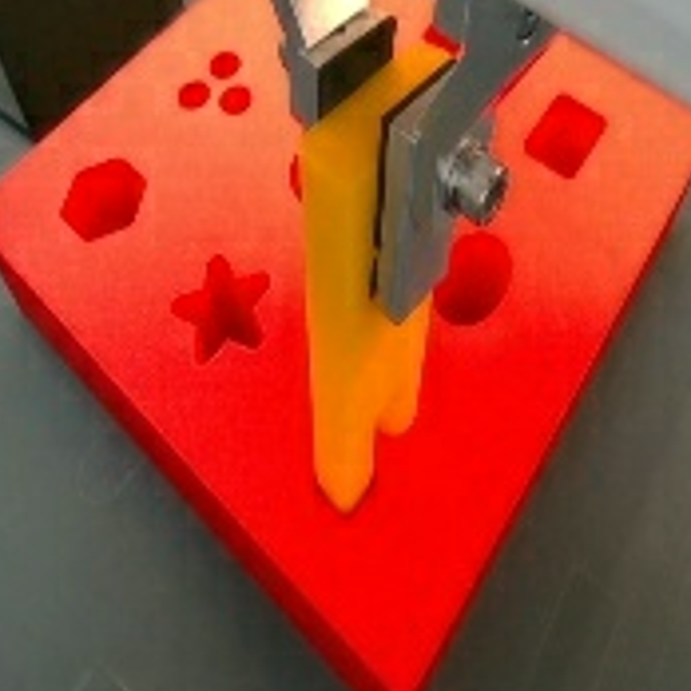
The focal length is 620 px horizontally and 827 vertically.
Prompt: Now find how far the surface at (172, 172) is from the surface at (192, 434). Measure in cm. A rough figure will do. Return JSON.
Response: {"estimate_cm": 9}

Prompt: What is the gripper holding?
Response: A yellow-orange piece

Prompt: Checking: how far is the surface at (240, 442) from the red block at (315, 498), in cm? A rough figure will do. Return JSON.
Response: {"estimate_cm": 3}

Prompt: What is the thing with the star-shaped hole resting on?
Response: A grey surface

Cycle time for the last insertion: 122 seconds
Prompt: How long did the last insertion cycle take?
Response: 122 seconds

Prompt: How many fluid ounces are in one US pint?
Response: One US pint contains 16 US fluid ounces.

Prompt: Can you see whether the surface at (657, 649) or the surface at (172, 172) is farther from the camera? Return JSON.
Response: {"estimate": "surface at (172, 172)"}

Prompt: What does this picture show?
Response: A metal gripper holds a yellow-orange piece over a red board that has holes of various shapes, on a grey surface.

